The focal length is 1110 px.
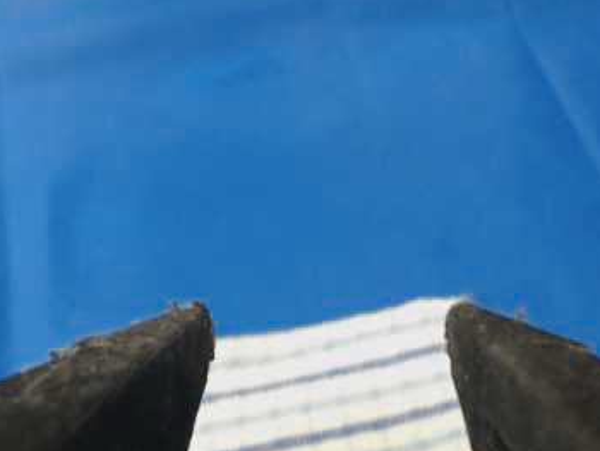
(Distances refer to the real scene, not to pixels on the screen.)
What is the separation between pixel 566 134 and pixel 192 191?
0.18 meters

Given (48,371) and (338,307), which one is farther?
(338,307)

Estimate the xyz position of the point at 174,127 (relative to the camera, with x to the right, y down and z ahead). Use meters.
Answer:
(-0.062, -0.048, 0.551)

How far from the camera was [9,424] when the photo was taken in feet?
0.33

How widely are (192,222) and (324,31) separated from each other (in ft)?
0.49

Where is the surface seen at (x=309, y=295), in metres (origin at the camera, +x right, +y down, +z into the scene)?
(0.004, 0.029, 0.465)

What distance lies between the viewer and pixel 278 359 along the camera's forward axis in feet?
1.44

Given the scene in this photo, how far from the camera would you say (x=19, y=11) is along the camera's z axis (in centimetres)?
63.7

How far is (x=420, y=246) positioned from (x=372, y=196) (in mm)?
38

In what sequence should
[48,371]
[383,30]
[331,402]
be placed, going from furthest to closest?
[383,30] > [331,402] > [48,371]

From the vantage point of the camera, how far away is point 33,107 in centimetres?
57.4

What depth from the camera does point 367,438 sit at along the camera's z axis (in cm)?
40.6

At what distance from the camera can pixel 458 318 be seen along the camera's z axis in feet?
0.50

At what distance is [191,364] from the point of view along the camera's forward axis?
0.15 m

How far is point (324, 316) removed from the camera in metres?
0.46

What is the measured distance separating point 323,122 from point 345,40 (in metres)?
0.07

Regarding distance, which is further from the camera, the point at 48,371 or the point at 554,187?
the point at 554,187

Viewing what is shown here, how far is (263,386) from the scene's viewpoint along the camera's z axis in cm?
42.9

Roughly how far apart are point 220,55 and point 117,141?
80mm

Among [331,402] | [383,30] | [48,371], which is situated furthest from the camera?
[383,30]

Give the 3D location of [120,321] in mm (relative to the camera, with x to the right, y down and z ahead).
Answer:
(-74, 40, 465)

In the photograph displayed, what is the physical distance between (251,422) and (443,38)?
25.5 centimetres

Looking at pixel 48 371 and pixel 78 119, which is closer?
pixel 48 371
